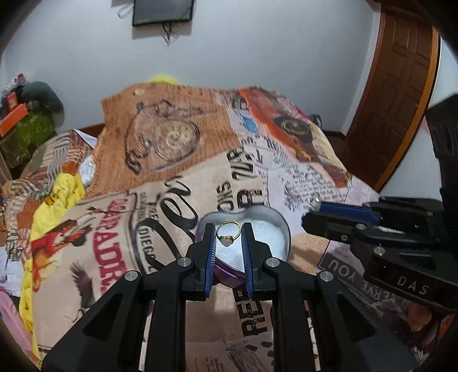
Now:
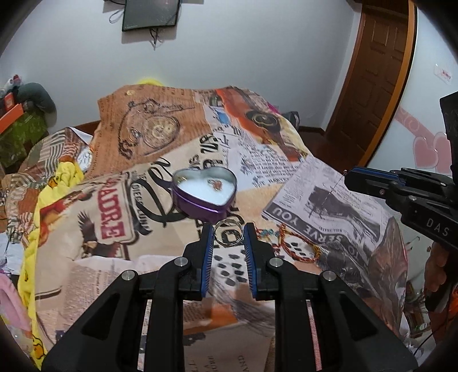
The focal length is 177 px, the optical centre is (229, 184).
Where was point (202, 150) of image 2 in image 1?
[234, 174]
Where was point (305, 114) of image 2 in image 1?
[326, 117]
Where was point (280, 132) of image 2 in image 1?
[312, 143]
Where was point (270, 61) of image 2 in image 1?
[292, 61]
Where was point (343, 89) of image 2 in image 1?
[364, 93]
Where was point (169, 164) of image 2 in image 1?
[189, 193]
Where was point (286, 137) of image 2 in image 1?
[319, 148]
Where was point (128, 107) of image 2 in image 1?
[137, 110]
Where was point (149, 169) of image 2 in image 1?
[162, 201]
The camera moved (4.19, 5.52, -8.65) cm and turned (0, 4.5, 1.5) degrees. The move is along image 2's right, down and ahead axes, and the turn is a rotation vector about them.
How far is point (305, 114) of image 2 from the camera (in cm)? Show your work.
In image 1: (326, 117)
Lens distortion: too large to triangulate
Estimated depth ≈ 185.3 cm
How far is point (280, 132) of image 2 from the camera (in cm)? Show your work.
In image 1: (312, 143)
Lens distortion: too large to triangulate
Estimated depth ≈ 68.7 cm
